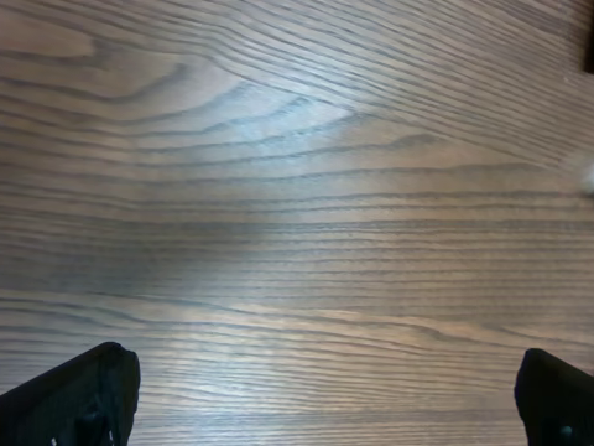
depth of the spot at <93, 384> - 8.4 centimeters
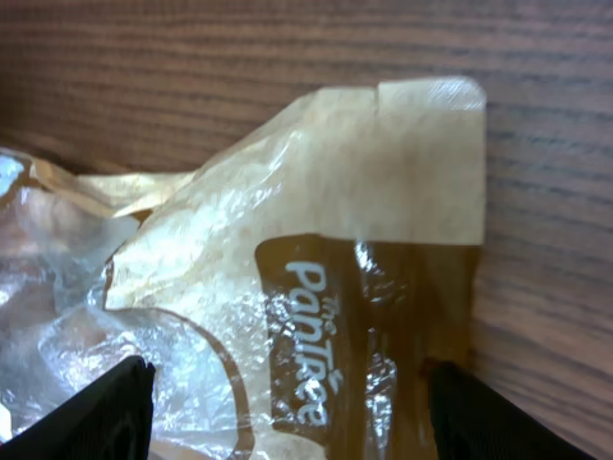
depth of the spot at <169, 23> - 16.0 centimeters
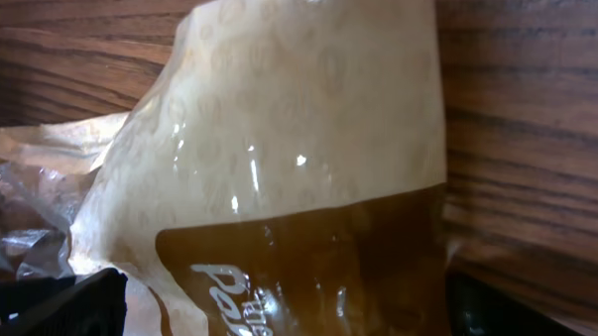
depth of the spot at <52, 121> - 14.5 centimeters
